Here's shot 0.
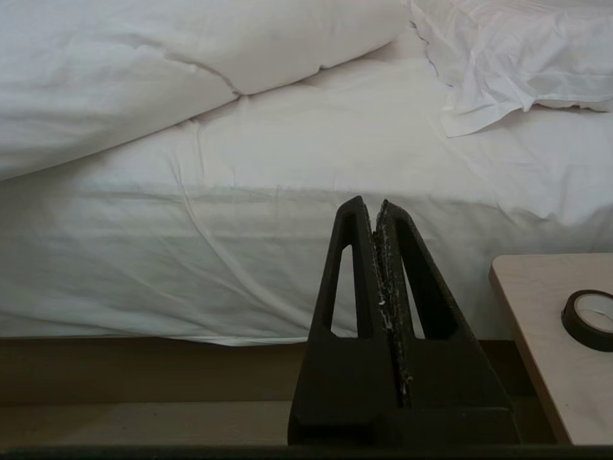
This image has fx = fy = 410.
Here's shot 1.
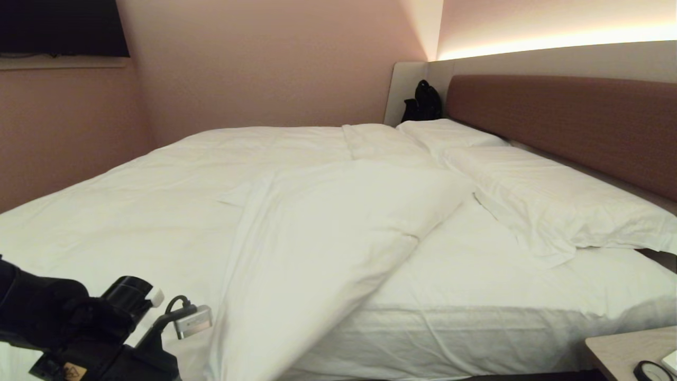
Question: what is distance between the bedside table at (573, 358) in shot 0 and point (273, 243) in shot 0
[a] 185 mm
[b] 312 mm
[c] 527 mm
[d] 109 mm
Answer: b

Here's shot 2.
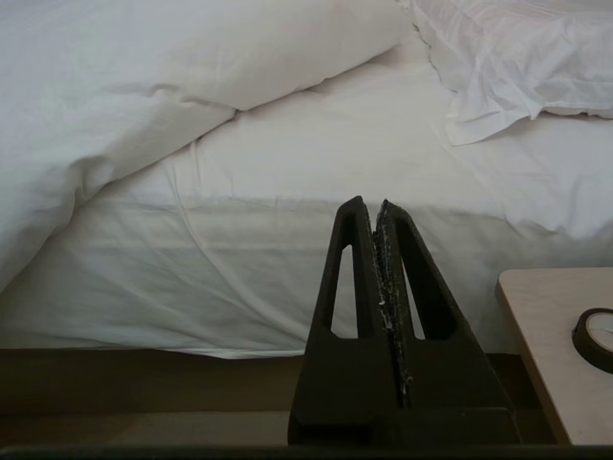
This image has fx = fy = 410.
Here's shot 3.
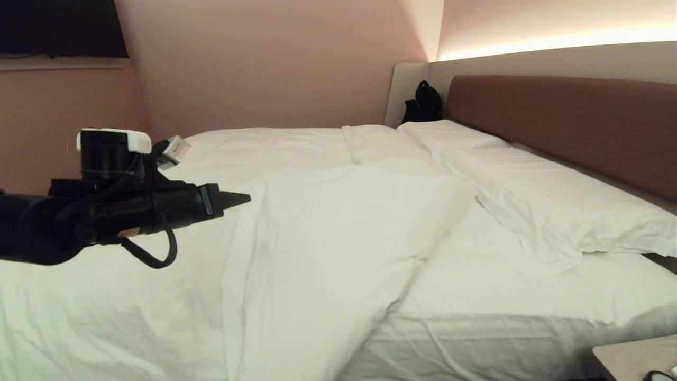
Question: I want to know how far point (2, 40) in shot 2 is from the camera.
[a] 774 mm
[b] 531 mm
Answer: b

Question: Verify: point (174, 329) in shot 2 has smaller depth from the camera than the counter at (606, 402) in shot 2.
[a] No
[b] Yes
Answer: a

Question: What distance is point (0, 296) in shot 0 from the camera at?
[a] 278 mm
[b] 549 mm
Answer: b

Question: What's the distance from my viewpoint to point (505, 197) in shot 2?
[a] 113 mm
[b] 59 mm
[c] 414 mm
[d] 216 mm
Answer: c

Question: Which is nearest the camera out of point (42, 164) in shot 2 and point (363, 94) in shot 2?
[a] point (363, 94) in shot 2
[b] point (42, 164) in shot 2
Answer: b

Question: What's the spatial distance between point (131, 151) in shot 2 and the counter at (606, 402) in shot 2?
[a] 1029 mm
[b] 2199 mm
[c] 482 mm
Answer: c

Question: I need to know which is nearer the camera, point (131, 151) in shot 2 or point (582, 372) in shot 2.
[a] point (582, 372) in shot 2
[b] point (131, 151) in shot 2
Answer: a

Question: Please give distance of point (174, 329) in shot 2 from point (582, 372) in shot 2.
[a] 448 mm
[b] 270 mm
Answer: a

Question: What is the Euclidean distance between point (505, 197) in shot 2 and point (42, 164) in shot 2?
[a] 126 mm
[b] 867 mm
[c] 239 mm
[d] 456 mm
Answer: d

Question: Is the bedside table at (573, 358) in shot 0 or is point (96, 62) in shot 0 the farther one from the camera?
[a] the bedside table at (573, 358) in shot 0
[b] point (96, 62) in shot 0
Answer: b

